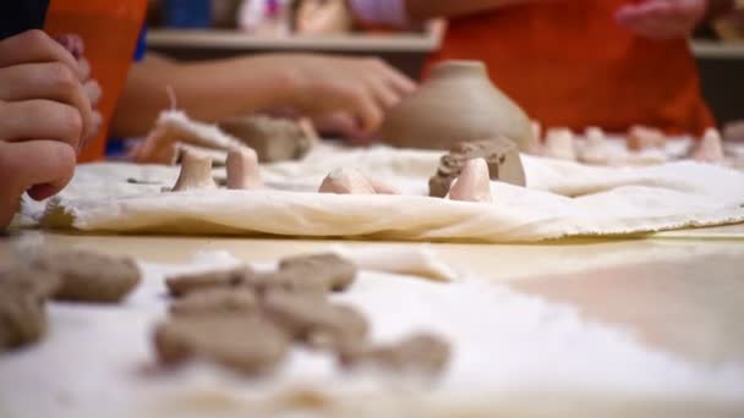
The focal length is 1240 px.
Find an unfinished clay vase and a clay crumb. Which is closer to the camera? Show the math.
Unfinished clay vase: pixel (455, 111), depth ≈ 125.8 cm
Clay crumb: pixel (222, 341), depth ≈ 72.9 cm
Comparison: 72.9 < 125.8
Closer: clay crumb
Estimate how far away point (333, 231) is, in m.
0.955
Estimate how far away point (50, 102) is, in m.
0.944
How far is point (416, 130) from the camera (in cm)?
128.6
